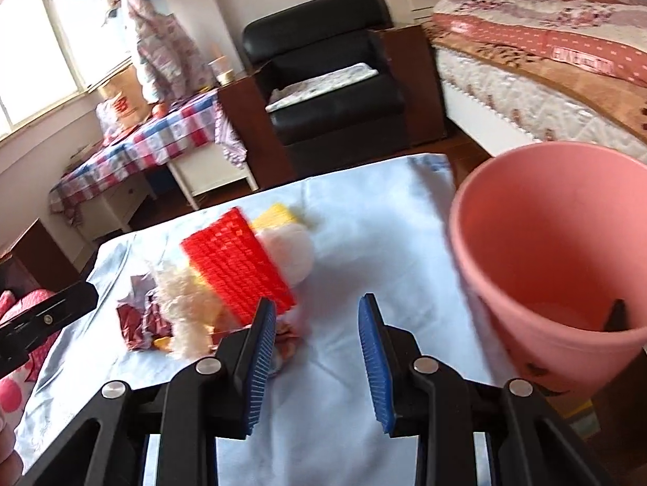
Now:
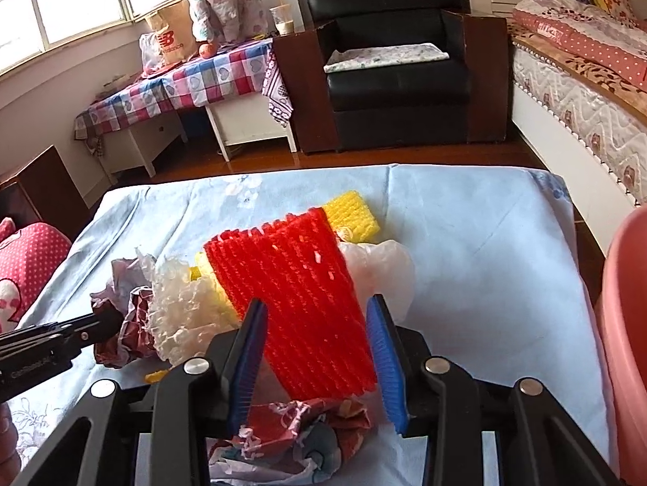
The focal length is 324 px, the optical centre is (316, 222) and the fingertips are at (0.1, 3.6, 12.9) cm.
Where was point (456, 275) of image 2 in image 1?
[352, 241]
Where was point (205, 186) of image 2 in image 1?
[178, 224]
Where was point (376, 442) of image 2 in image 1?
[304, 347]
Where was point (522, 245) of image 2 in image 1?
[400, 210]
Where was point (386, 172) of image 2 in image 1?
[302, 185]
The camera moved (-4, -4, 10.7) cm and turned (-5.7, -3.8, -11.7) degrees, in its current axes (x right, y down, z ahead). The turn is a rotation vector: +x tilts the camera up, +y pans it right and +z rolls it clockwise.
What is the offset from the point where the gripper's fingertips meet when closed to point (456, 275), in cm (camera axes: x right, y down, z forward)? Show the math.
Match in image 1: (352, 241)
Lens distortion: too large to triangulate
Depth ≈ 20.0 cm
Right of the camera ≈ 9.3 cm
Down from the camera ≈ 3.5 cm
From the fingertips = (right, down, depth) - fingertips = (9.3, 3.5, 20.0) - (0.1, 3.6, 12.9) = (9.2, -0.1, 7.1) cm
Would the fingertips close on that exact spot? no
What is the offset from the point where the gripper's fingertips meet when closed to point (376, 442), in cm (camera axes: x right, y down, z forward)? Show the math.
Match in image 1: (304, 347)
Lens distortion: too large to triangulate
Depth ≈ 13.2 cm
Right of the camera ≈ 3.0 cm
Down from the camera ≈ 10.9 cm
From the fingertips = (right, down, depth) - fingertips = (3.0, 10.9, 13.2) - (0.1, 3.6, 12.9) = (2.9, 7.3, 0.3) cm
Would the fingertips close on that exact spot? no
